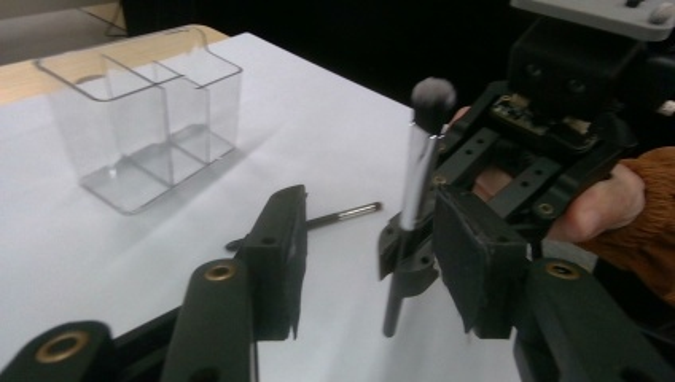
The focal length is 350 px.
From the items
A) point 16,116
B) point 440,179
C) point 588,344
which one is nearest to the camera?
point 588,344

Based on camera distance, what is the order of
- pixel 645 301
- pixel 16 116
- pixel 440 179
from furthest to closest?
pixel 645 301, pixel 16 116, pixel 440 179

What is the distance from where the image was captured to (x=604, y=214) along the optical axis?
0.154m

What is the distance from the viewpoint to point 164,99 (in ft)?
0.772

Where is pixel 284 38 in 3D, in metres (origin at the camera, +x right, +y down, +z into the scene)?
(-0.161, -0.457, 1.030)

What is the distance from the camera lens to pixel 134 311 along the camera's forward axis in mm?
215

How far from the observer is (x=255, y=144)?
364 mm

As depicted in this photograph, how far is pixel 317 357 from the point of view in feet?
0.734

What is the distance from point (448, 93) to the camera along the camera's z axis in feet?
0.283

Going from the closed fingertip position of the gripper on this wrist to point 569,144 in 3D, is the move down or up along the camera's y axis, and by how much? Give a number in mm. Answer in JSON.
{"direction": "up", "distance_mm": 29}

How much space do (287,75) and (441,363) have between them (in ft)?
1.336

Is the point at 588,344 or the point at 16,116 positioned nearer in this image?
the point at 588,344

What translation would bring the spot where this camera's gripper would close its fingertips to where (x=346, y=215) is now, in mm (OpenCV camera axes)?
(-2, 15, 205)

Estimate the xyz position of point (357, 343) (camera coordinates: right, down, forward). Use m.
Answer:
(0.013, 0.104, 0.237)

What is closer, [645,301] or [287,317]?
[287,317]

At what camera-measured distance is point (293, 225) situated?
84 millimetres

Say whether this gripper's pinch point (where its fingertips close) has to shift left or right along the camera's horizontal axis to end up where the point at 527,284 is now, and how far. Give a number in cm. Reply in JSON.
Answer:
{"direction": "right", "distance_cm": 2.7}

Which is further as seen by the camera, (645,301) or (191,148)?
(645,301)

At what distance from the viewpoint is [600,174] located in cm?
15.7

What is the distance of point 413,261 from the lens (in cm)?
13.2

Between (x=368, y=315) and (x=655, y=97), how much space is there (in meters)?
0.204

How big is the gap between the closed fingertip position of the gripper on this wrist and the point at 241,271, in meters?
0.053

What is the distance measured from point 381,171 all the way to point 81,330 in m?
0.344

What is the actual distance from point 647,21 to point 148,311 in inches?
11.28

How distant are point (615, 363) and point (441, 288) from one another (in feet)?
0.833

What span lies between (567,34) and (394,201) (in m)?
0.225

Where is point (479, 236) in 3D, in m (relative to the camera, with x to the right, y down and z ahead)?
(0.030, 0.009, 0.072)
